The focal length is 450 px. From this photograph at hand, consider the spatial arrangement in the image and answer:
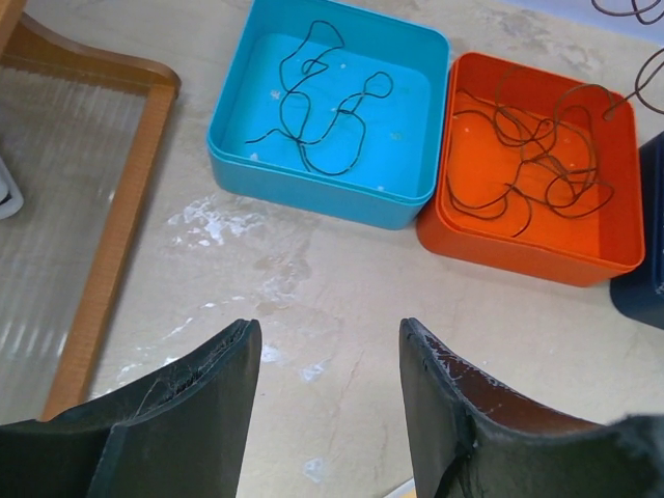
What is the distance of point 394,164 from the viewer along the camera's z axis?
1.382 feet

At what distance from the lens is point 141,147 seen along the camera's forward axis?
14.59 inches

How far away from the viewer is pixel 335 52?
1.491 ft

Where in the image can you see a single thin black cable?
(306, 141)

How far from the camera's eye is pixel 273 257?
377mm

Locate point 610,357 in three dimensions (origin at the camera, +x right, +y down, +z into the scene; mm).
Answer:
(251, 98, 386)

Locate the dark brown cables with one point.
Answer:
(538, 156)

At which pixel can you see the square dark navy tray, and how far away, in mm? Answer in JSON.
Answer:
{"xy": [663, 311], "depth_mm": 368}

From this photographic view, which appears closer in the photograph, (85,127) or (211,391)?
(211,391)

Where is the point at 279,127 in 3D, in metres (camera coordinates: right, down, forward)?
(-0.048, -0.113, 0.417)

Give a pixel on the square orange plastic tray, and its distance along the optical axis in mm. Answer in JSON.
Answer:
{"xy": [528, 265], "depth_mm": 382}

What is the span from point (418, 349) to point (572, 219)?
38.6 cm

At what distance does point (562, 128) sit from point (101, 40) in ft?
1.537

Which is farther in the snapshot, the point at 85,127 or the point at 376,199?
the point at 85,127

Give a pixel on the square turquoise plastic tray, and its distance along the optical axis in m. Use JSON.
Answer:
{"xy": [321, 197], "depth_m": 0.369}

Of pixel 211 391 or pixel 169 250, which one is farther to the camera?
pixel 169 250

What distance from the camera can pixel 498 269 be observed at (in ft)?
1.314

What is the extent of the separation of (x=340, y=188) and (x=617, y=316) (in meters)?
0.287

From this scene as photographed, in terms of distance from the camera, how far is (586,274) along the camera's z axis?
37.7 cm

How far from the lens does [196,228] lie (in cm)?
37.6

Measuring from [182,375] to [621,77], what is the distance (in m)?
0.600

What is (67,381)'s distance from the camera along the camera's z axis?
12.28 inches
